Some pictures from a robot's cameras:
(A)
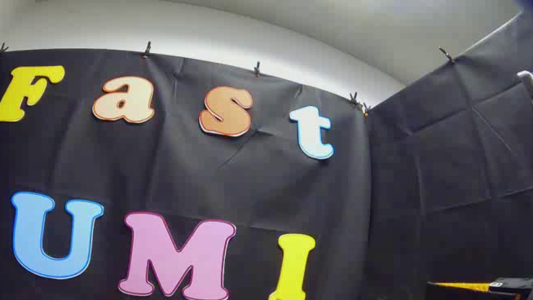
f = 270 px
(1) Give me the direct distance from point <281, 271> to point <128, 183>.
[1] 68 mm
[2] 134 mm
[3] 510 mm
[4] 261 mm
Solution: [3] 510 mm
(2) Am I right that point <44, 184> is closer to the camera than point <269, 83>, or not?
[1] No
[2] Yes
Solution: [2] Yes
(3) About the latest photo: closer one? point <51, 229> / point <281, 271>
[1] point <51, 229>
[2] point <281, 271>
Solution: [1] point <51, 229>
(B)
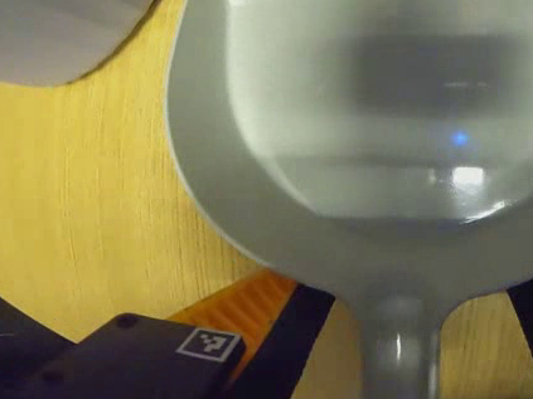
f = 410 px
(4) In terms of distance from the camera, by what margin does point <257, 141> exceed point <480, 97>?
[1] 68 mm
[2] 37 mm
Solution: [2] 37 mm
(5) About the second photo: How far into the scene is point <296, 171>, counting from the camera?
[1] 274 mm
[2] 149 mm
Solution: [2] 149 mm
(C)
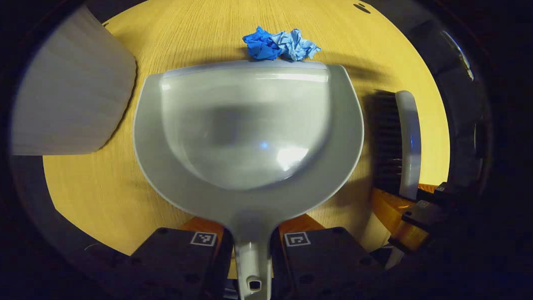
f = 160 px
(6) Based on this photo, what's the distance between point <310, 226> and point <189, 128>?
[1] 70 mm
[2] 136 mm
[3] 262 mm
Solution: [2] 136 mm
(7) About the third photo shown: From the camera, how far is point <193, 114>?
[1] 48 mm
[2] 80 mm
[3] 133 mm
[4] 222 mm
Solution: [3] 133 mm
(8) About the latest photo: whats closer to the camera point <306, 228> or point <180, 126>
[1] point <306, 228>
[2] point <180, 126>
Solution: [1] point <306, 228>
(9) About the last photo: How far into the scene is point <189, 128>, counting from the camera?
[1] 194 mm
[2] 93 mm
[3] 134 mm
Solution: [3] 134 mm
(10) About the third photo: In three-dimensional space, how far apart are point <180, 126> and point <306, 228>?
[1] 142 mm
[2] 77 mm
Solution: [1] 142 mm
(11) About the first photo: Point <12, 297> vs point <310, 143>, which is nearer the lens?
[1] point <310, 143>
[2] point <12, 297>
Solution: [2] point <12, 297>
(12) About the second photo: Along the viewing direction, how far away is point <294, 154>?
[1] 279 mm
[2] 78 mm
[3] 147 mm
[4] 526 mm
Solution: [3] 147 mm
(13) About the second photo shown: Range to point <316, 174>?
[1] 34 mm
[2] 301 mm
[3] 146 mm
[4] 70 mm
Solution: [3] 146 mm
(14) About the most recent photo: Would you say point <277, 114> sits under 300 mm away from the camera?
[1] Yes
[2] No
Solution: [1] Yes
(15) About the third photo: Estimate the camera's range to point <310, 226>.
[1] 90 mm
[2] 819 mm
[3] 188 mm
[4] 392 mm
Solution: [1] 90 mm
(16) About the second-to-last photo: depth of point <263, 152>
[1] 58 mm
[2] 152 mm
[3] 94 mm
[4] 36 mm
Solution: [2] 152 mm
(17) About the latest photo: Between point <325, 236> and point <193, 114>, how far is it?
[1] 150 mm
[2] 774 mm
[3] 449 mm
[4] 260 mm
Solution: [1] 150 mm
